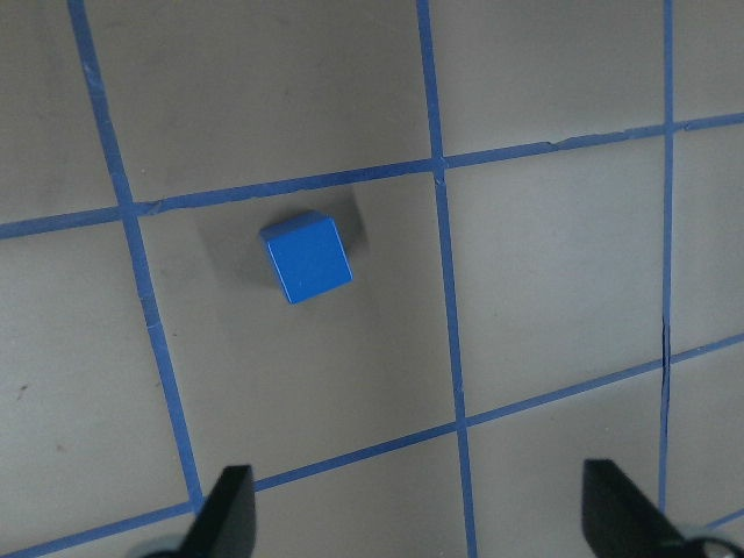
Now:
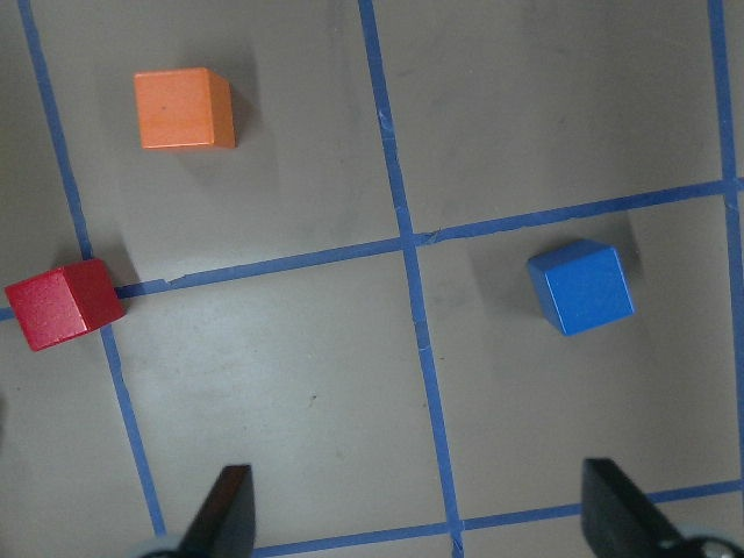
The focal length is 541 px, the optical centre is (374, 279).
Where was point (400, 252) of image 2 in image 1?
[119, 223]
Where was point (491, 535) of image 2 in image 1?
hidden
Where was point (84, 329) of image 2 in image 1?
out of view
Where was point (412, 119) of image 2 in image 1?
[124, 76]
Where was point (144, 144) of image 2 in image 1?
out of view
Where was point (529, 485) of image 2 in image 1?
[272, 451]
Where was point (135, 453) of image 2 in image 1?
out of view
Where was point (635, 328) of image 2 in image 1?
[362, 294]
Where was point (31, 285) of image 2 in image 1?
out of view
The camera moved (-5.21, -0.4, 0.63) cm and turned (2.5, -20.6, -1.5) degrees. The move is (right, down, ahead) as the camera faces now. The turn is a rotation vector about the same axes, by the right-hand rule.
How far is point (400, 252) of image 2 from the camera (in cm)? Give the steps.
Match in image 1: (119, 223)
Lens distortion: small
Without the rotation = (119, 223) rotated by (-2.5, 20.6, 1.5) degrees = (332, 247)
Parallax in x = 332 - 400 = -68 px
Pixels from centre = 332 - 374 = -42 px
Depth = (focal length * move right - pixels from centre * move ahead) / parallax = (541 * (-5.21) - (-42) * 0.63) / (-68) = (-2818.61 - (-26.46)) / (-68) = -2792.15 / (-68) = 41.1 cm
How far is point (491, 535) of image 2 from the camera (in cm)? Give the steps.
Match in image 1: hidden, so can't triangulate
Depth by eye ≈ 44.6 cm
